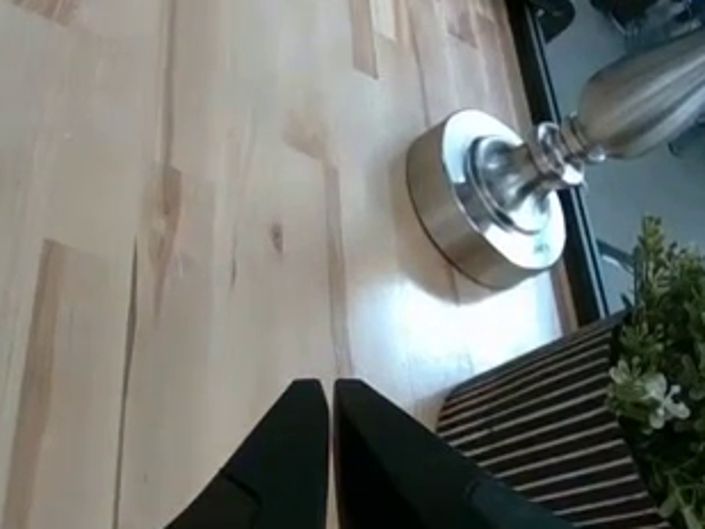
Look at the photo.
Of the point at [420, 197] and the point at [603, 420], the more remote from the camera is the point at [420, 197].
In camera coordinates, the point at [224, 372] has a depth of 13.7 inches.
In this image, the depth of the point at [131, 464] is roughly 11.7 inches.
In camera coordinates, the point at [373, 377] has a depth of 16.2 inches.
From the viewpoint, the point at [639, 521] is farther than the point at [331, 432] by approximately 9.4 inches.
